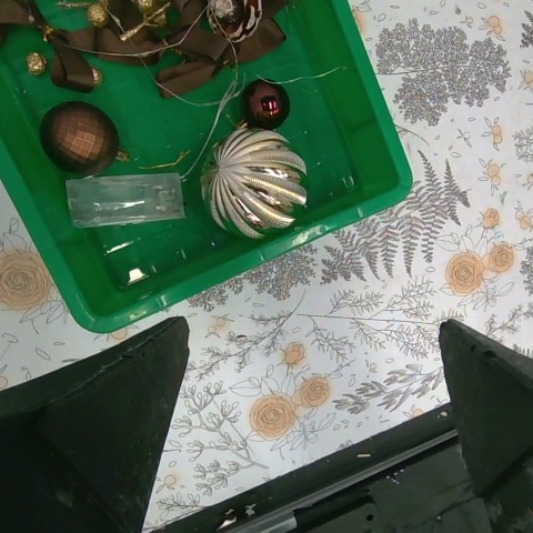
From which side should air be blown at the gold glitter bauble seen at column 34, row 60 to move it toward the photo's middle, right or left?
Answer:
left
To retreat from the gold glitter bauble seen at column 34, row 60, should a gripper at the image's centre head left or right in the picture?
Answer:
right
